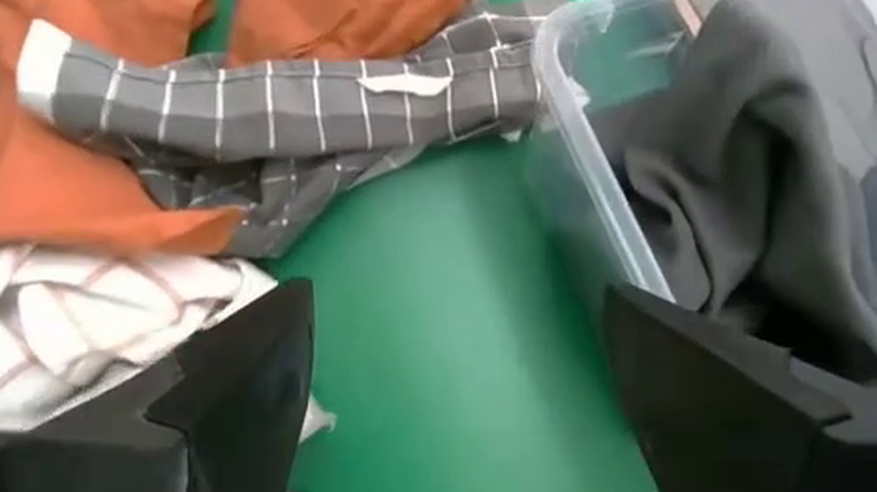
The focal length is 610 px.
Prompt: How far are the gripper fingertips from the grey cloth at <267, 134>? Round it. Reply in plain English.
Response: 28 cm from the fingertips.

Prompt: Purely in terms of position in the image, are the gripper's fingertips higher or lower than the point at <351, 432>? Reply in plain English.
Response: The gripper's fingertips are higher in the image.

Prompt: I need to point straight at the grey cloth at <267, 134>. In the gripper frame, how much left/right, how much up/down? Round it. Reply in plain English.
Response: Move 9 cm left and 4 cm down.

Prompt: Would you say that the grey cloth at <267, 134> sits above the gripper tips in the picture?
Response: Yes.

